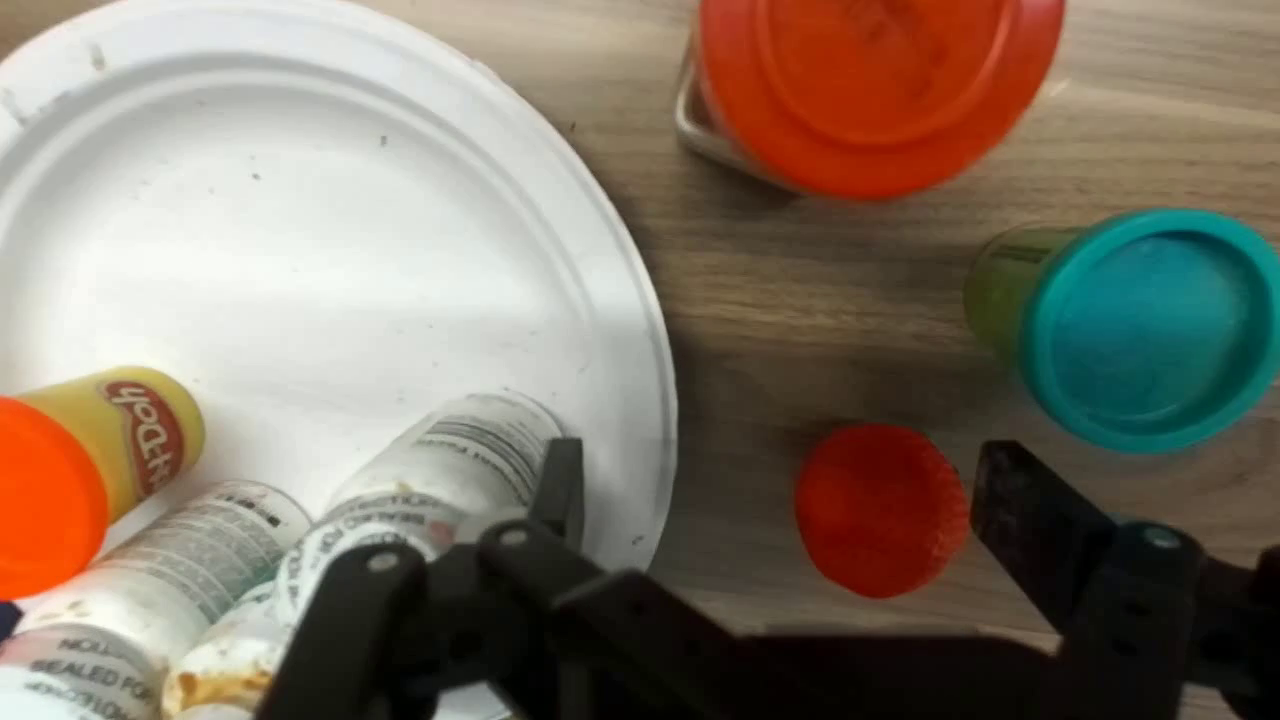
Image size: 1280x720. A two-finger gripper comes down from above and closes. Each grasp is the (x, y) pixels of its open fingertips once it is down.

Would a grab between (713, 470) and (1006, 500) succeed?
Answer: Yes

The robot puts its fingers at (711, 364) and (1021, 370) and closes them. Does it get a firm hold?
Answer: No

